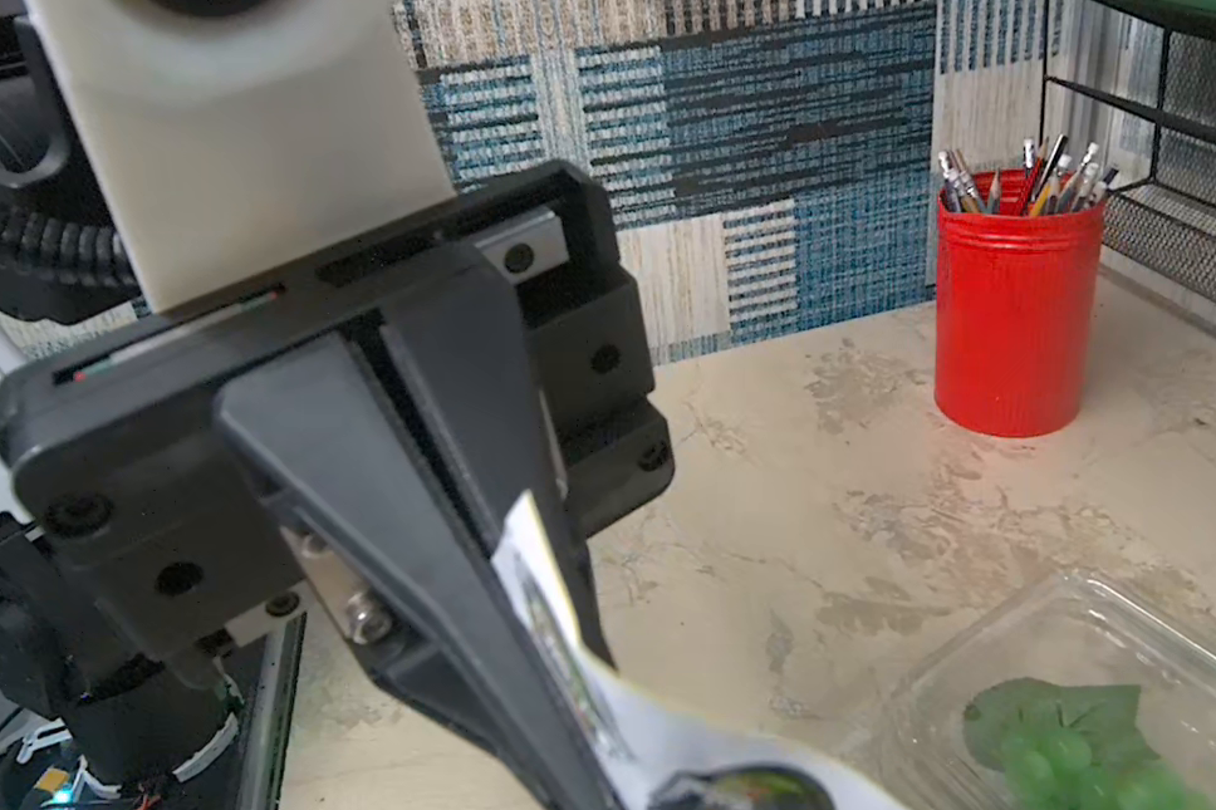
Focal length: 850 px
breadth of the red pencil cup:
0.102m
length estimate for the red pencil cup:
0.151m
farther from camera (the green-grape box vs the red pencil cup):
the red pencil cup
